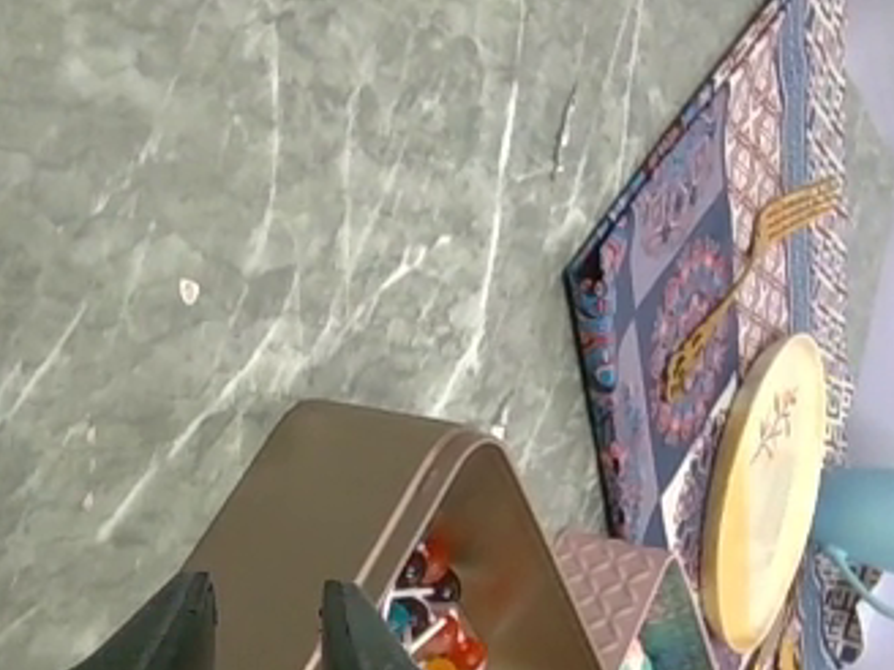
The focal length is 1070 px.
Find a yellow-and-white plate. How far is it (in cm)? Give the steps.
Location: (778, 426)
Opposite edges: (737, 650), (789, 338)
Size in the image = sqrt((789 - 737)^2 + (650 - 338)^2) = 316 px
Physical size: about 20.0 cm
Depth = focal length * physical size / size in the image = 1070 * 20.0 / 316 = 67.7 cm
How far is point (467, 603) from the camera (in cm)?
37.5
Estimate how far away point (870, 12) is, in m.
0.67
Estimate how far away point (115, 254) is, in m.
0.25
